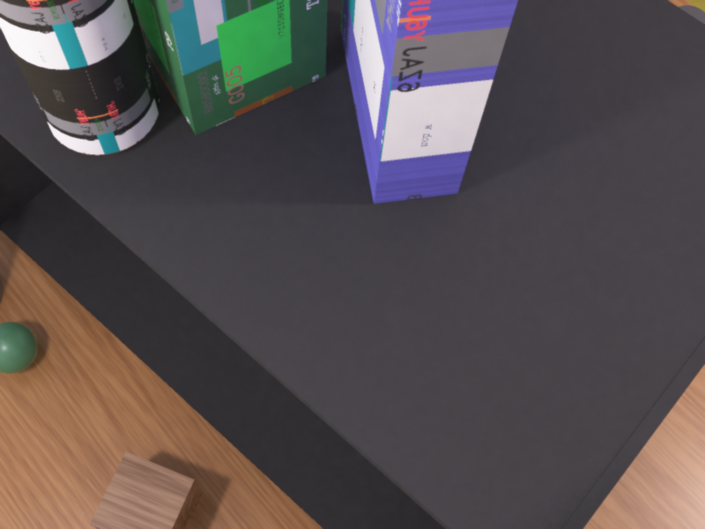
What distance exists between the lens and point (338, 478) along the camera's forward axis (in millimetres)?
661

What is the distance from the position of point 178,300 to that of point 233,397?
9.4 centimetres

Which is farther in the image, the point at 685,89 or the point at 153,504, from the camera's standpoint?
the point at 153,504

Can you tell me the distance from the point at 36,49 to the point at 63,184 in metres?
0.082

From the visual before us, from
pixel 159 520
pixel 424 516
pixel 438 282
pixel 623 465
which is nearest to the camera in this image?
pixel 623 465

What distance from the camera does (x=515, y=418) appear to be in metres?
0.368

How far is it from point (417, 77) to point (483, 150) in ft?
0.358

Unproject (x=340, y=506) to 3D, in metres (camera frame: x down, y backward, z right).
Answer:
(0.179, -0.652, -0.009)

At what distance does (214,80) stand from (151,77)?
0.100 ft

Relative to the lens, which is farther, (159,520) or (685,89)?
(159,520)

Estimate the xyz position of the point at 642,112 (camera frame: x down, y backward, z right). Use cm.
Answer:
(-7.5, -43.4, 14.3)

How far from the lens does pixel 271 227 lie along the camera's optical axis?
0.400 meters

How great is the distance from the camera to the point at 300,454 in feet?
2.187

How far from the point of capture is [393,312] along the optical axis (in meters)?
0.386

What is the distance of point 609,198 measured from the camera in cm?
41.4

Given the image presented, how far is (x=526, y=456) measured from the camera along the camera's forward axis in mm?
362

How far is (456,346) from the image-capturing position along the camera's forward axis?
0.380 metres
